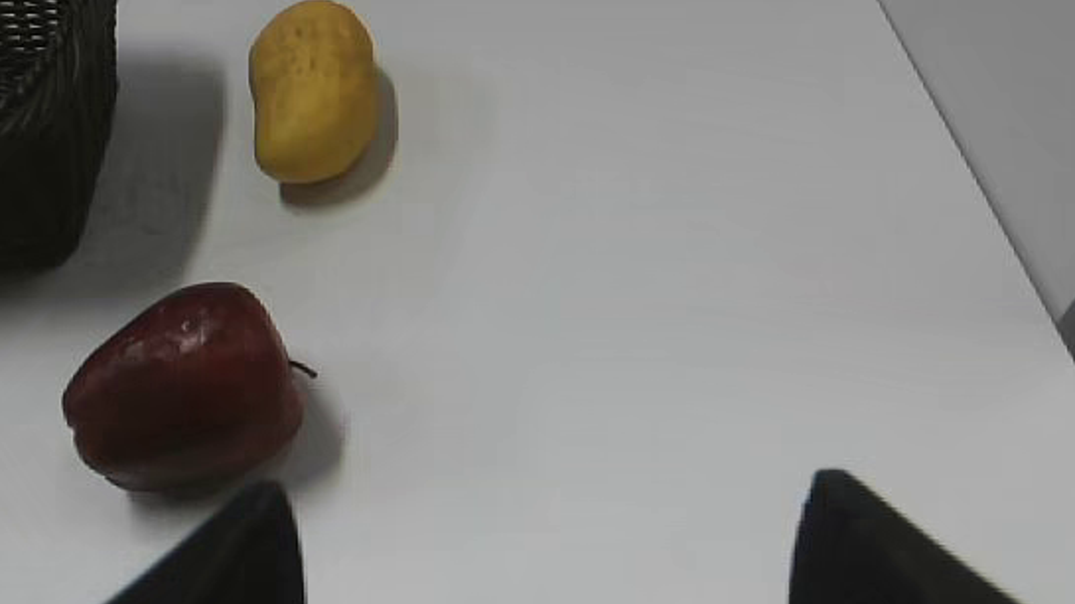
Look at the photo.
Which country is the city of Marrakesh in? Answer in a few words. Morocco, in North Africa
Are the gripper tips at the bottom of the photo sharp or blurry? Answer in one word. Blurry
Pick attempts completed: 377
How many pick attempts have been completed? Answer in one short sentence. 377 pick attempts have been completed.
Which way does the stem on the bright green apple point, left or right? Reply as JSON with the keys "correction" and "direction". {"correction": "The apple is dark red, not bright green.", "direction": "right"}
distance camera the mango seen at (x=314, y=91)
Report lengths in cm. Roughly 44.7 cm.
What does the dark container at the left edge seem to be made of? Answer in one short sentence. It seems to be made of a dark woven material, like wicker.
